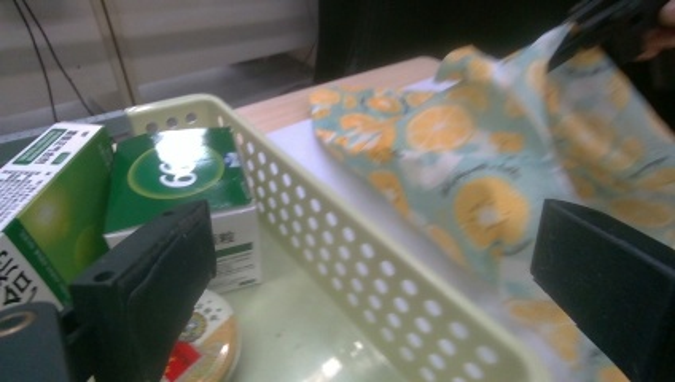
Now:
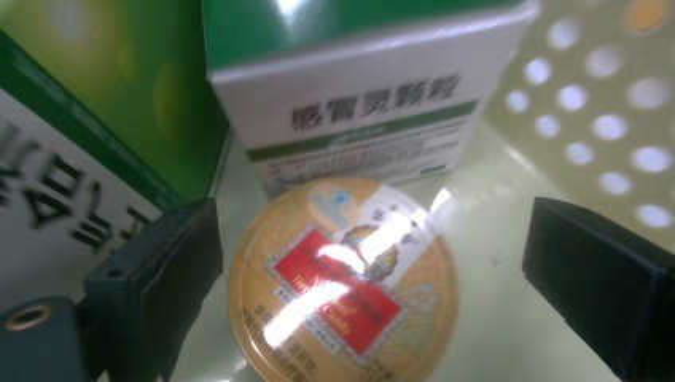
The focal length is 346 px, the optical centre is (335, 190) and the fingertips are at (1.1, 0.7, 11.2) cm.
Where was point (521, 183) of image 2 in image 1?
[303, 287]
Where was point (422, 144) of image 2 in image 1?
[230, 266]
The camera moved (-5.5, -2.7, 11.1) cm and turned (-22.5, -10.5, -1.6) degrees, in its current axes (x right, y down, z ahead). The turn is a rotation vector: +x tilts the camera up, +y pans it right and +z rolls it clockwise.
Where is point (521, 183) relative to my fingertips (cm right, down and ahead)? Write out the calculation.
Same point in image 1: (303, 287)
Lens distortion: small
With the camera's turn undone = (303, 287) rotated by (22.5, 10.5, 1.6) degrees = (367, 148)
Disparity in x = 367 - 521 = -154 px
Pixels from centre = 367 - 335 = 32 px
Depth = (focal length * move right - pixels from centre * move ahead) / disparity = (346 * (-5.5) - 32 * 11.1) / (-154) = (-1903 - 355.2) / (-154) = -2258.2 / (-154) = 14.7 cm
Right of the camera = (x - centre x) * depth / focal length = (521 - 335) * 14.7 / 346 = 7.9 cm
Down from the camera = (y - centre y) * depth / focal length = (183 - 190) * 14.7 / 346 = -0.3 cm
From the fingertips = (right, down, depth) - fingertips = (7.9, -0.3, 14.7) - (1.1, 0.7, 11.2) = (6.8, -1.0, 3.5) cm
Between the fingers? no
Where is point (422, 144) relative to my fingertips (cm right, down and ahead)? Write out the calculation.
Same point in image 1: (230, 266)
Lens distortion: small
With the camera's turn undone = (230, 266) rotated by (22.5, 10.5, 1.6) degrees = (297, 126)
Disparity in x = 297 - 422 = -125 px
Pixels from centre = 297 - 335 = -38 px
Depth = (focal length * move right - pixels from centre * move ahead) / disparity = (346 * (-5.5) - (-38) * 11.1) / (-125) = (-1903 - (-421.8)) / (-125) = -1481.2 / (-125) = 11.8 cm
Right of the camera = (x - centre x) * depth / focal length = (422 - 335) * 11.8 / 346 = 3.0 cm
Down from the camera = (y - centre y) * depth / focal length = (144 - 190) * 11.8 / 346 = -1.6 cm
From the fingertips = (right, down, depth) - fingertips = (3.0, -1.6, 11.8) - (1.1, 0.7, 11.2) = (1.9, -2.3, 0.6) cm
Between the fingers? no
